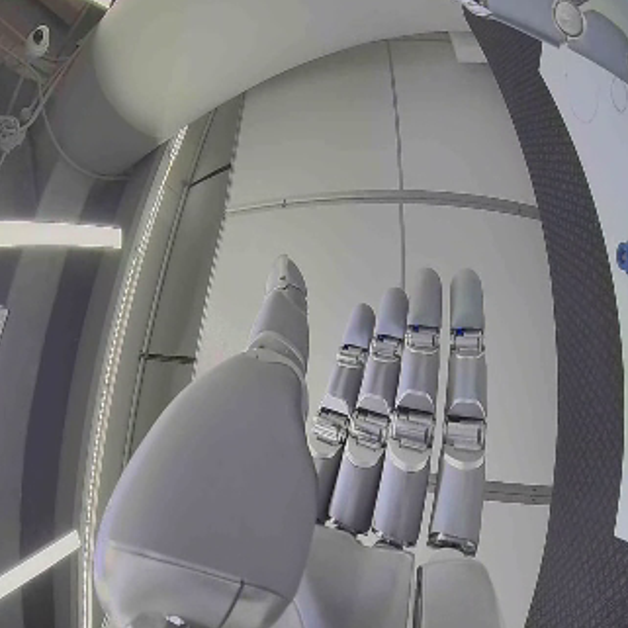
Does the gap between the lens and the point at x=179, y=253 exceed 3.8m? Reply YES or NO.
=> NO
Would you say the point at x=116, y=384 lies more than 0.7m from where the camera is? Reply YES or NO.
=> YES
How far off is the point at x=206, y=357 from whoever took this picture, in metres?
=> approx. 1.16m
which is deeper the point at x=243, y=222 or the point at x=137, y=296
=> the point at x=137, y=296
